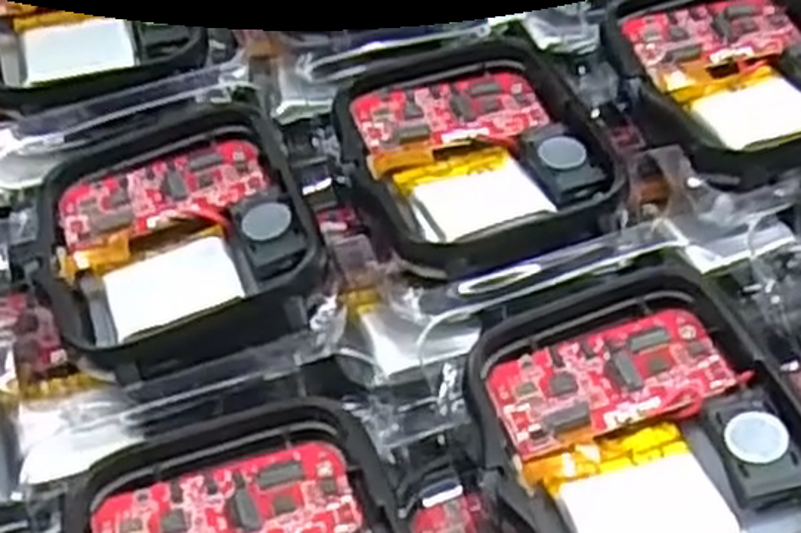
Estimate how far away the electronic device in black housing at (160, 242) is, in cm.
15.4
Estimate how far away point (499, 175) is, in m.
0.16
